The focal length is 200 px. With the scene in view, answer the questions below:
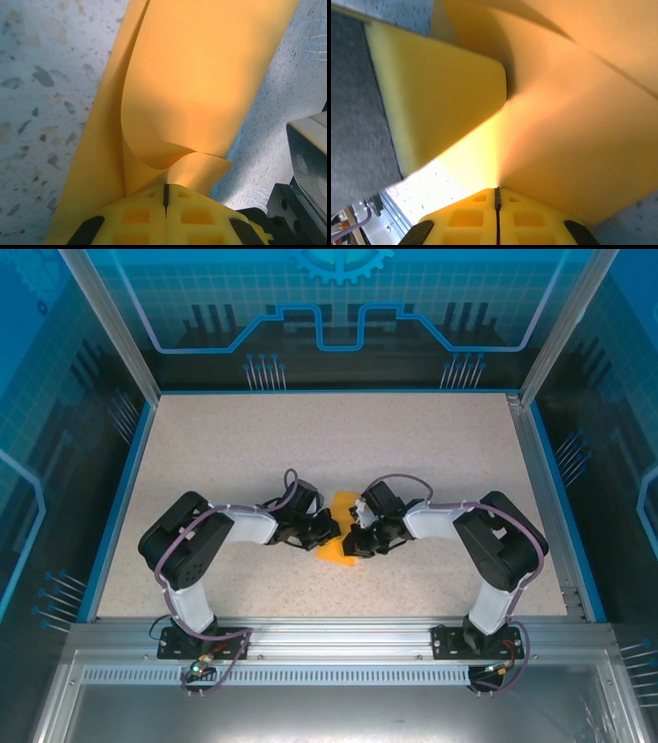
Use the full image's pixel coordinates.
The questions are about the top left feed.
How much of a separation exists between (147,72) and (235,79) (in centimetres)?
5.9

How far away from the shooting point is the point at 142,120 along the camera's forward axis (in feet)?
0.23

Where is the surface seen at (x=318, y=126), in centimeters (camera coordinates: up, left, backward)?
(-0.2, -6.8, -8.6)

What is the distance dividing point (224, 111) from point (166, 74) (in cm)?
5.1

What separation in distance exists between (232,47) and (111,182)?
0.255 feet

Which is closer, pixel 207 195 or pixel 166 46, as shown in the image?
pixel 166 46

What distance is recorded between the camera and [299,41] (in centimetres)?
16.3

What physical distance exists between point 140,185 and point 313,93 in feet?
1.11

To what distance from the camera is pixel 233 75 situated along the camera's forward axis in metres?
0.10

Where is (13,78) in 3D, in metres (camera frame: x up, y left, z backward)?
(0.009, 0.031, -0.040)

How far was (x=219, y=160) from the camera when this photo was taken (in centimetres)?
12.6

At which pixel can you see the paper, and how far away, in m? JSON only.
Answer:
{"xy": [204, 76], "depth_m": 0.084}

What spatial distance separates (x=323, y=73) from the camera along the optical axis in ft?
0.97

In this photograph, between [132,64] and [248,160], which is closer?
[132,64]

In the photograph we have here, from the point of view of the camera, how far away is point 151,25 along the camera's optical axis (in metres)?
0.06

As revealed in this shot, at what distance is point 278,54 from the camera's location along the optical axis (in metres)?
0.14

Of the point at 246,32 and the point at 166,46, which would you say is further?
the point at 246,32

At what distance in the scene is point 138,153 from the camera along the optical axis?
0.239ft
